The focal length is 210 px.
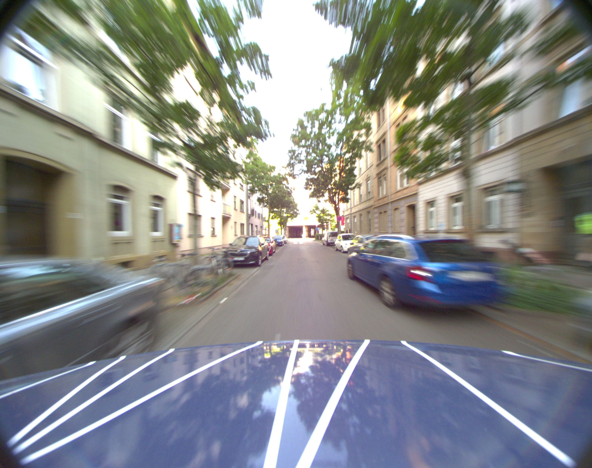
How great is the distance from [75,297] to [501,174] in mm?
12653

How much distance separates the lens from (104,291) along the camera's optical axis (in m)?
2.31

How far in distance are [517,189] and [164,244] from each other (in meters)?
14.9

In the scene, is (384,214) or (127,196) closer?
(127,196)

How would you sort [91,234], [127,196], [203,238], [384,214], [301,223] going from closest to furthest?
[91,234] → [127,196] → [203,238] → [384,214] → [301,223]

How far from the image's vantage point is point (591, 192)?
623 cm

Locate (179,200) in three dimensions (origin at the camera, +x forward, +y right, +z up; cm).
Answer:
(1168, -663, 204)

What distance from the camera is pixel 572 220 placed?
7205 mm

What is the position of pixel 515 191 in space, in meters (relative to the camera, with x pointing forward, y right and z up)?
(7.35, 7.73, 1.58)

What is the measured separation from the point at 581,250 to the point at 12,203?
16814mm

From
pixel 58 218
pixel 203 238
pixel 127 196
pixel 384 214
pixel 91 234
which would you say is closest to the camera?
pixel 58 218

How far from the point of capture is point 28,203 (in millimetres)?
5705

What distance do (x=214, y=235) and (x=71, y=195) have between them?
10.9 m

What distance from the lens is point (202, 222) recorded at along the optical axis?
47.4 ft

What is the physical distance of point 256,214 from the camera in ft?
107

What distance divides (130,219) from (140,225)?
52 cm

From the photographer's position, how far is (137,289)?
2.90m

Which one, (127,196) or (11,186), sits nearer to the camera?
(11,186)

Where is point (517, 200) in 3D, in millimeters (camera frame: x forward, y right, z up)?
(7510, 7975, 1290)

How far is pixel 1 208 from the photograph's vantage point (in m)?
4.94

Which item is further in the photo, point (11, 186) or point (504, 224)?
point (504, 224)

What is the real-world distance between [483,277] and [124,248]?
35.2 ft

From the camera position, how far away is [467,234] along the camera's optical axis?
539cm
